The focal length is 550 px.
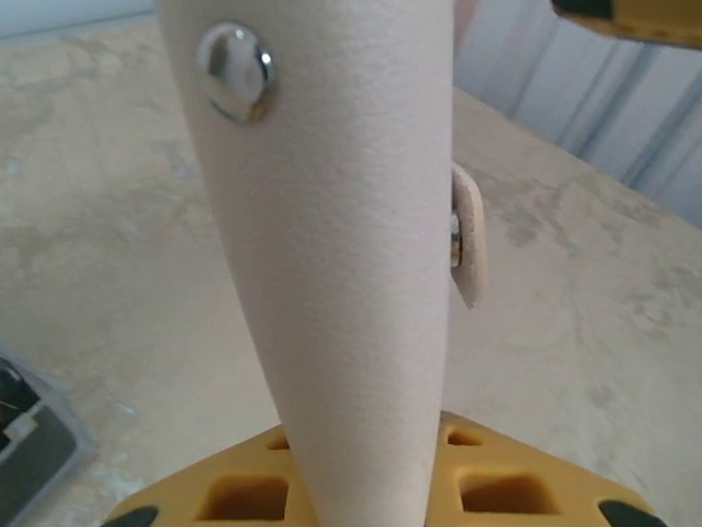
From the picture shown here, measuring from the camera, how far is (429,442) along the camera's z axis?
0.175 ft

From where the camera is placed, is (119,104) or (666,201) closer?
(119,104)

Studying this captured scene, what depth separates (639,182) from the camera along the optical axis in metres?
0.67

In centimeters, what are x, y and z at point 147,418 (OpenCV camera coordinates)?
(-10.8, 8.2, 29.6)

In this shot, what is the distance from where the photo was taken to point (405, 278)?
1.74 inches

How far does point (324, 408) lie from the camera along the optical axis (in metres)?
0.05

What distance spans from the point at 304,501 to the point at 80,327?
299 millimetres

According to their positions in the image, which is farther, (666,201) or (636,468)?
(666,201)

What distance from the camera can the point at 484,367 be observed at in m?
0.38

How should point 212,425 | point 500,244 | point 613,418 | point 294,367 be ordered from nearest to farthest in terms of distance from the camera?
point 294,367, point 212,425, point 613,418, point 500,244

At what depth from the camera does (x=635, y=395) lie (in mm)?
394

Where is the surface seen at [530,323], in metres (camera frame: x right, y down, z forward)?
(0.139, 0.046, 0.419)

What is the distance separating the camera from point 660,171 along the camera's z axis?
2.121 ft

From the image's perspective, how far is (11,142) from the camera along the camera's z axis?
0.41m

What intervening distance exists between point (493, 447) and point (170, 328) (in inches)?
11.48

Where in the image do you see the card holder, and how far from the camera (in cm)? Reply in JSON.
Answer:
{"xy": [332, 257], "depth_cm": 4.2}

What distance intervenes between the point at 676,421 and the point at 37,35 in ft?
2.14

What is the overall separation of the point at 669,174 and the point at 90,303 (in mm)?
639
